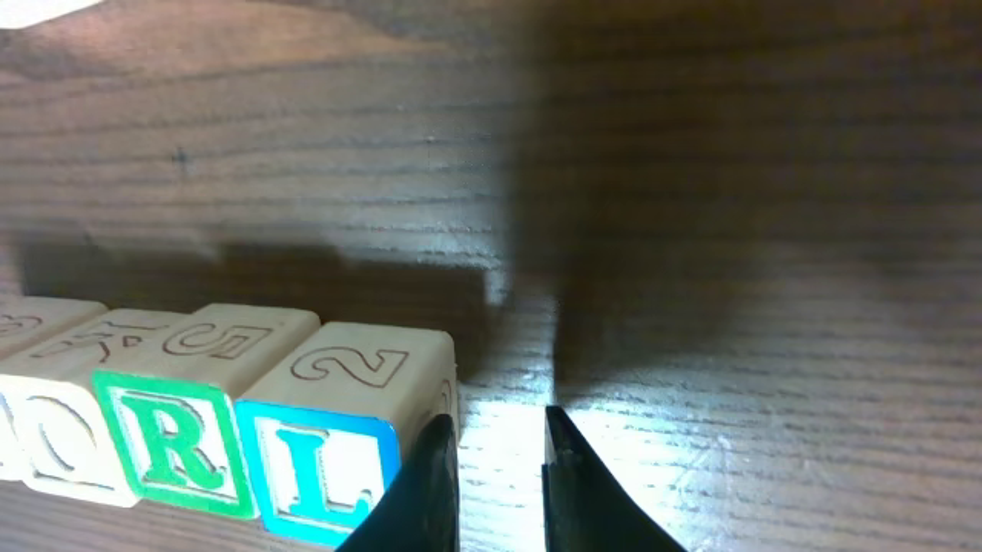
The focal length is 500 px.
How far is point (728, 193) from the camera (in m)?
0.081
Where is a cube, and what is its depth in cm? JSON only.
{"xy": [69, 465], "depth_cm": 9.7}
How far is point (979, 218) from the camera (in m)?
0.074
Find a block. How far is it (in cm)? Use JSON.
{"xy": [335, 413], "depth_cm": 7.8}
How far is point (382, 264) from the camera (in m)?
0.101
